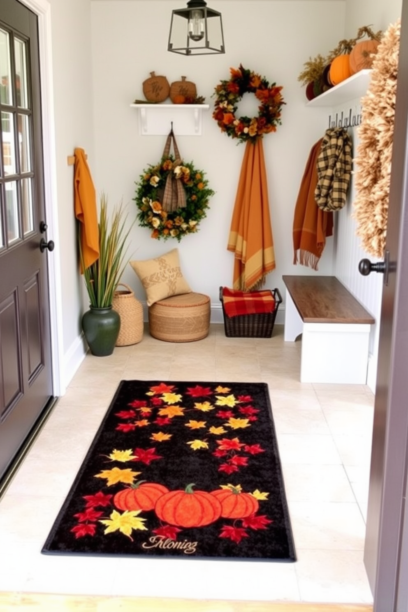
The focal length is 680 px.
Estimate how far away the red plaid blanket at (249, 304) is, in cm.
501.2
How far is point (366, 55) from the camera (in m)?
3.791
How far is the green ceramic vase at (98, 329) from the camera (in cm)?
451.6
